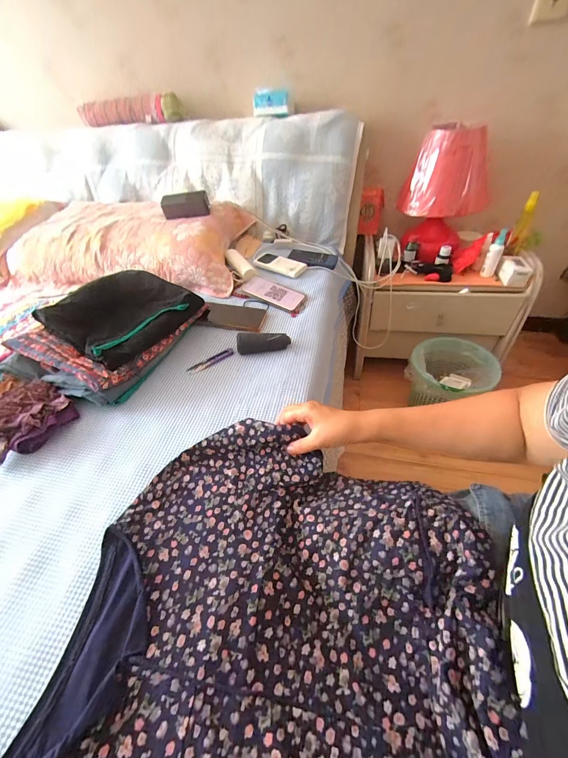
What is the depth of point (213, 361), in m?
0.606
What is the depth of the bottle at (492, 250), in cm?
90.5
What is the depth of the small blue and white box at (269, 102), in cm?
93.9
